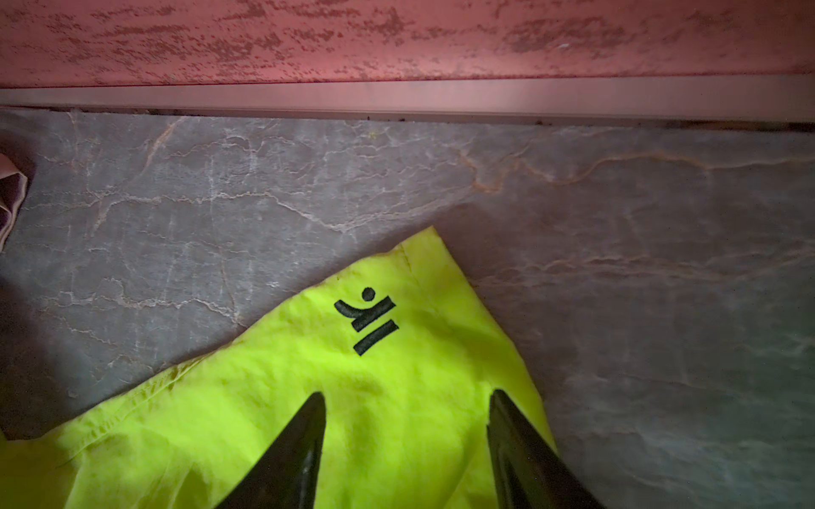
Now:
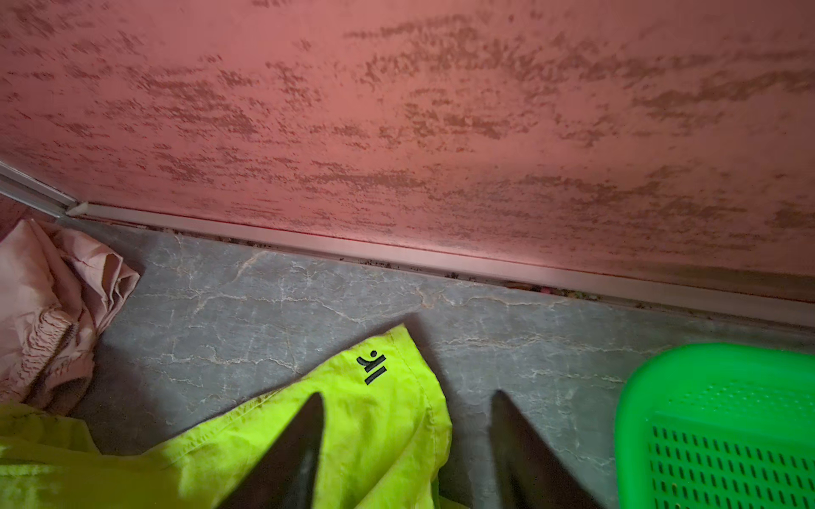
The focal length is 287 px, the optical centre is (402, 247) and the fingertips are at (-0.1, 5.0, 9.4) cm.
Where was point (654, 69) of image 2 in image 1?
out of view
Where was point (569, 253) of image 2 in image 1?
out of view
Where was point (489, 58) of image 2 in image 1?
out of view
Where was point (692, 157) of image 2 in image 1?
out of view
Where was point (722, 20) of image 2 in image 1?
out of view
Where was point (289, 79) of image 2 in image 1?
out of view
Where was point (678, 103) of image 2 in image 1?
out of view
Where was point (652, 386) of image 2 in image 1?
out of view
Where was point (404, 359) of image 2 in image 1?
[435, 305]
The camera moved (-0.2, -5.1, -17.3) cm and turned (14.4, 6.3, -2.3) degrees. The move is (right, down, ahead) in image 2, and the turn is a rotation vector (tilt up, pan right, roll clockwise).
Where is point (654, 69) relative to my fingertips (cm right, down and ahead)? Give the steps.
In image 1: out of view, so can't triangulate
Estimated depth: about 12.5 cm
Right of the camera: about 11.0 cm
Down from the camera: about -7.3 cm
Offset = (right, down, depth) - fingertips = (11.0, -7.3, 12.5) - (-0.1, 5.0, 9.4) = (11.1, -12.3, 3.1) cm
Between the fingers? no
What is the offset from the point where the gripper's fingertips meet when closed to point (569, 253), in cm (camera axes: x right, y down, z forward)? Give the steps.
In image 1: out of view, so can't triangulate
Estimated depth: about 28.3 cm
Right of the camera = (x - centre x) * depth / focal length = (569 - 402) * 28.3 / 287 = 16.5 cm
Down from the camera = (y - centre y) * depth / focal length = (253 - 247) * 28.3 / 287 = 0.6 cm
Offset = (right, down, depth) - fingertips = (16.5, 0.6, 28.3) - (-0.1, 5.0, 9.4) = (16.6, -4.4, 18.9) cm
Between the fingers? no
